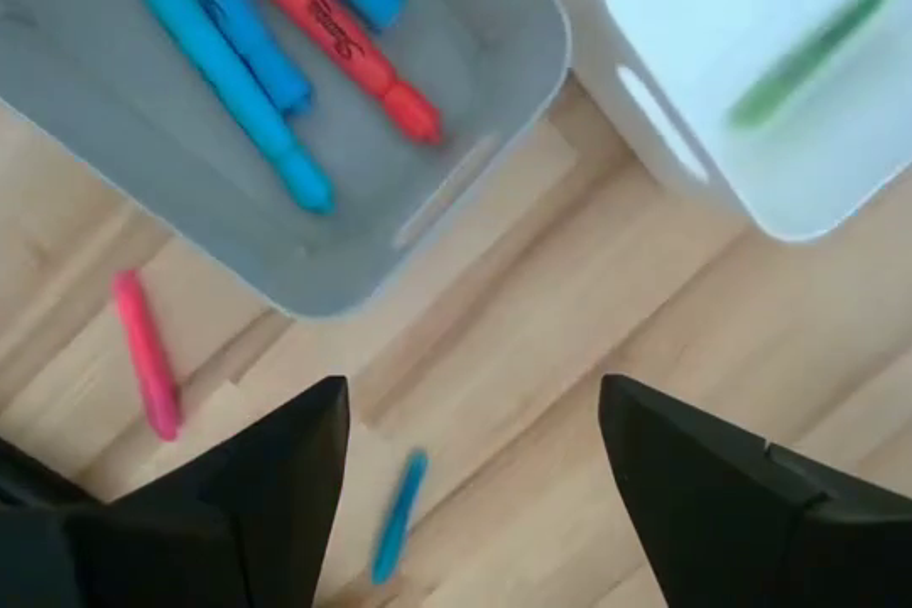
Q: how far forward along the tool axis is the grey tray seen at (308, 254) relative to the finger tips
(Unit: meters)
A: 0.158 meters
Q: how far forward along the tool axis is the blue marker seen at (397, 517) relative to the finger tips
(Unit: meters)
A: 0.161 meters
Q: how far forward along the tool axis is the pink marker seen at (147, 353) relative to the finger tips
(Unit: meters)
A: 0.148 meters
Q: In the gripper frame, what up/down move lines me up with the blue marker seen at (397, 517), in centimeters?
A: down: 16.8 centimeters
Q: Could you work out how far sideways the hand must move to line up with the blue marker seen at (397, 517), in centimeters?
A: left: 3.0 centimeters
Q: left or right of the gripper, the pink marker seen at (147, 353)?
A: left
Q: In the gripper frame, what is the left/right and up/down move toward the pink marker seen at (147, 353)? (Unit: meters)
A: left: 0.150 meters; down: 0.057 meters
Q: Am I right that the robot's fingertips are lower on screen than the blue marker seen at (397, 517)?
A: no
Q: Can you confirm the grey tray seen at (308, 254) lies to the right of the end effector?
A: no
